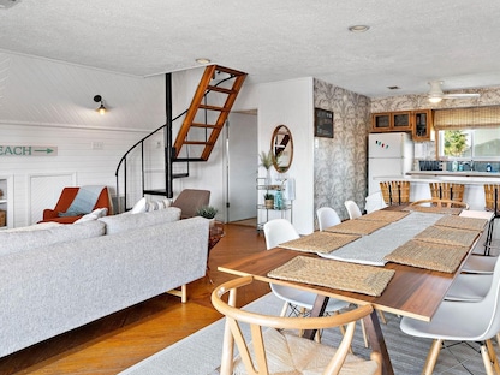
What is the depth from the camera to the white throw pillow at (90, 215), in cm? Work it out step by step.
Opposite edges: (74, 224), (108, 208)
Actual size across the view ≈ 32.4 cm
Apparent size = sqrt((108 - 74)^2 + (224 - 208)^2) = 38 px
Focal length ≈ 390 px
Distance from the camera = focal length * actual size / apparent size = 390 * 32.4 / 38 = 332.5 cm
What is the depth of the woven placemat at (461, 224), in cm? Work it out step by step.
Opposite edges: (437, 220), (486, 226)
Actual size across the view ≈ 35.0 cm
Apparent size = sqrt((486 - 437)^2 + (226 - 220)^2) = 49 px
Distance from the camera = focal length * actual size / apparent size = 390 * 35.0 / 49 = 278.6 cm
